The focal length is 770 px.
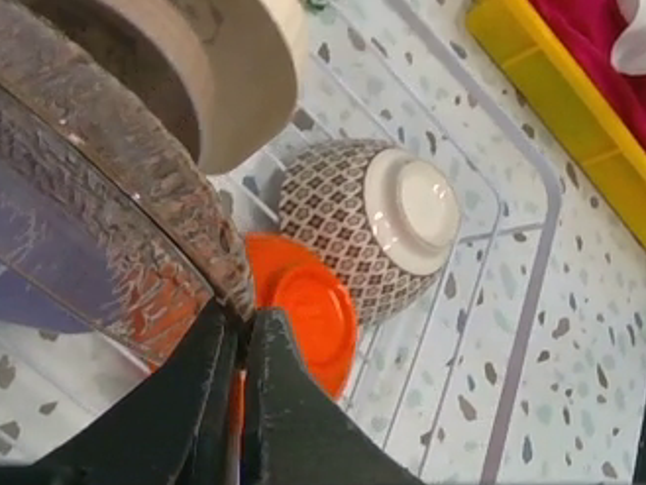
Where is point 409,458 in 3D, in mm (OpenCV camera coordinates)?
(53, 133, 486)

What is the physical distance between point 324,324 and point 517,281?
0.293m

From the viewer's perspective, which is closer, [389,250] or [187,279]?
[187,279]

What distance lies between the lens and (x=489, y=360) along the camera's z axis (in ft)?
1.847

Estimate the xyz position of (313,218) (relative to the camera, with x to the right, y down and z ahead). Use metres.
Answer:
(-0.006, -0.013, 0.421)

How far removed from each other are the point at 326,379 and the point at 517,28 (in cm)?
40.1

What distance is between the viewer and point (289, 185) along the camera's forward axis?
0.437 m

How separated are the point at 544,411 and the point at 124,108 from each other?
0.526 m

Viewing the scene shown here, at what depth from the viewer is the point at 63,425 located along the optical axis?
35.0 cm

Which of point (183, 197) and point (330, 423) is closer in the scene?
point (330, 423)

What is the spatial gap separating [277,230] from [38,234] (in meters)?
0.304

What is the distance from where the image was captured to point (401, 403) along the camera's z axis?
0.494 metres

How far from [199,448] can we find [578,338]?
0.610 metres

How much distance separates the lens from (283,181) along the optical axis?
1.448 ft

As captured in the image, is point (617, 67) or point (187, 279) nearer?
point (187, 279)

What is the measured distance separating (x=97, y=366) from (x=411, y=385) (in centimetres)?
21.6

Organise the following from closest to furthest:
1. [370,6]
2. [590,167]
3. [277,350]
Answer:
[277,350] → [370,6] → [590,167]

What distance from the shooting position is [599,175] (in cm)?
72.0

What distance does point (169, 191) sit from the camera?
5.05 inches

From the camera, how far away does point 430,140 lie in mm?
589

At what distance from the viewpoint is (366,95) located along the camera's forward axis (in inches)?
21.77

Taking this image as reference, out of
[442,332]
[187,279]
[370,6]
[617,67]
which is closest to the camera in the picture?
[187,279]

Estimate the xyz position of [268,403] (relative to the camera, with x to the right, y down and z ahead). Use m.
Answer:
(-0.007, 0.019, 0.094)
